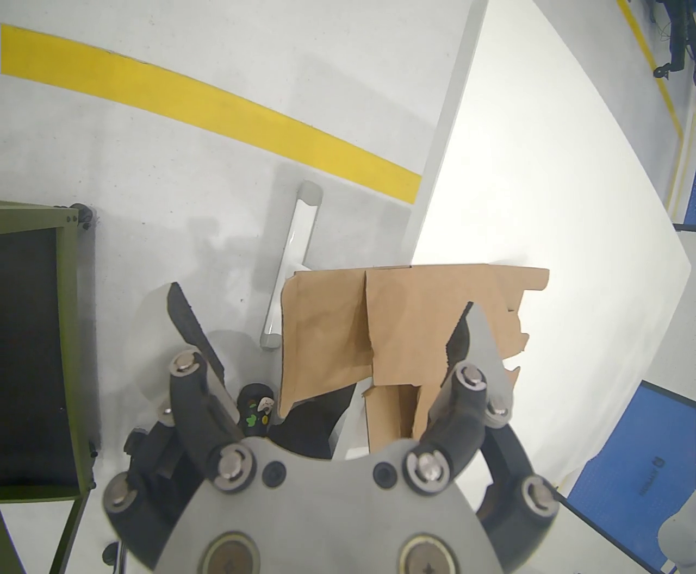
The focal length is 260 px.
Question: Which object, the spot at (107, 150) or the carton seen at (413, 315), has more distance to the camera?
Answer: The spot at (107, 150).

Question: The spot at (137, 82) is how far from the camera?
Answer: Approx. 539 millimetres.

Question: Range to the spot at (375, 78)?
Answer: Approx. 740 millimetres.

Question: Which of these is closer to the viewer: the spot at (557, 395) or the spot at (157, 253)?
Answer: The spot at (557, 395).

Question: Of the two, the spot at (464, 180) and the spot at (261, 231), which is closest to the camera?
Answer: The spot at (464, 180).

